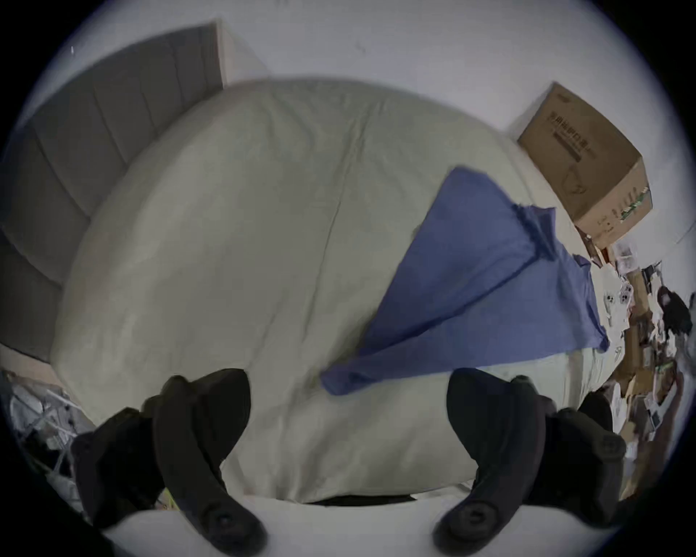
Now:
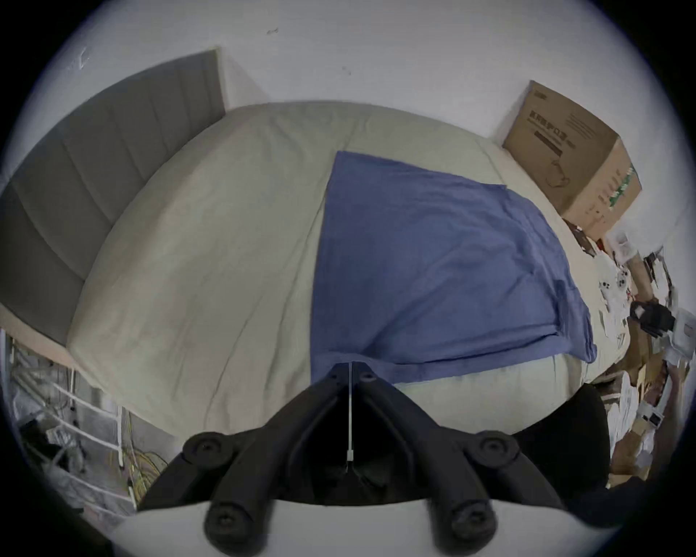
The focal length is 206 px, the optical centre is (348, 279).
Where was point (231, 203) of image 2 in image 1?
[228, 194]
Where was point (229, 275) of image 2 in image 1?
[228, 291]
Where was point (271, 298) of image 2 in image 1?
[284, 324]
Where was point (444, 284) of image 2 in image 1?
[477, 305]
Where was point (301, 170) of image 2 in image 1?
[313, 154]
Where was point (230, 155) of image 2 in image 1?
[227, 134]
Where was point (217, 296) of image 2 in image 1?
[214, 318]
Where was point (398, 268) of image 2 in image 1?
[431, 286]
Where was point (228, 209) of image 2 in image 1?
[224, 200]
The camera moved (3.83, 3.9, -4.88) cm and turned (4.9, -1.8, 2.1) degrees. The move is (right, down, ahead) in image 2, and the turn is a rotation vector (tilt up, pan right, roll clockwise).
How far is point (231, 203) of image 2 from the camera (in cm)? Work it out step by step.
Same point in image 1: (228, 194)
Lens distortion: too large to triangulate
Depth by eye ≈ 31.3 cm
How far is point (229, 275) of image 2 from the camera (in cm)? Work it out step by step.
Same point in image 1: (228, 291)
Lens distortion: too large to triangulate
Depth by eye ≈ 24.5 cm
